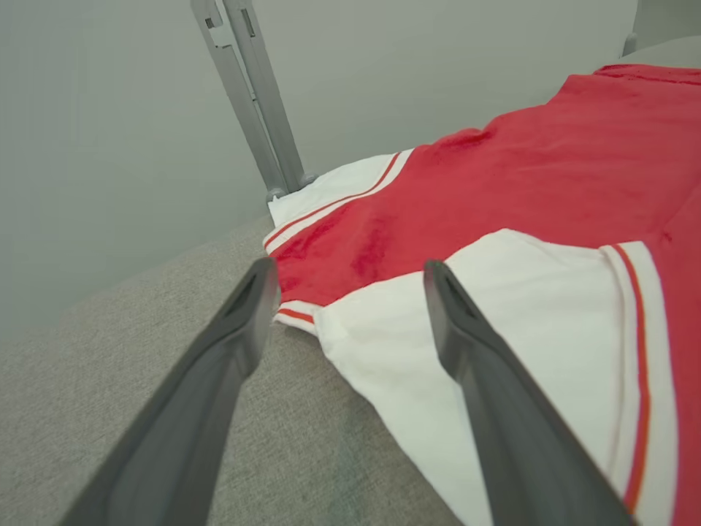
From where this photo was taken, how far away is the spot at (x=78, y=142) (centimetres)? 45.2
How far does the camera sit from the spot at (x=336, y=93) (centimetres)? 59.7
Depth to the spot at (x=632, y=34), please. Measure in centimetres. 87.4
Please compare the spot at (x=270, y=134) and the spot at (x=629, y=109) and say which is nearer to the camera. spot at (x=629, y=109)
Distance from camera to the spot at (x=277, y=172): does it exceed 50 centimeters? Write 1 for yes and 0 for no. 1
